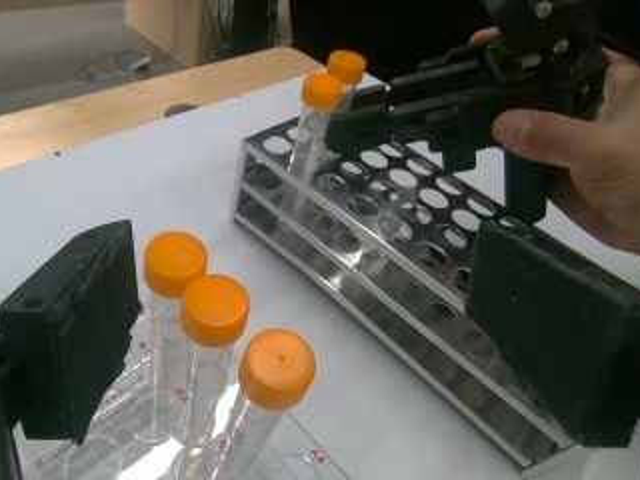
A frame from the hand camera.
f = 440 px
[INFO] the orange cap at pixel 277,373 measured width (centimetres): 2
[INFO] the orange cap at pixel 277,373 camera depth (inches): 5
